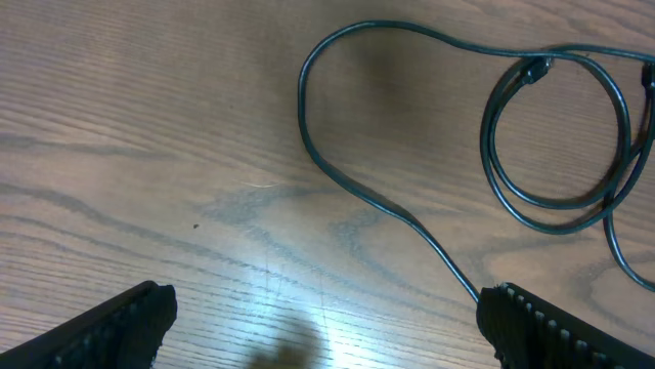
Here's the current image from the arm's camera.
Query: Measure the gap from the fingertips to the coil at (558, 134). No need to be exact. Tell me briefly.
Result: Distance from the claw tips to the coil at (558, 134) is estimated at 0.29m.
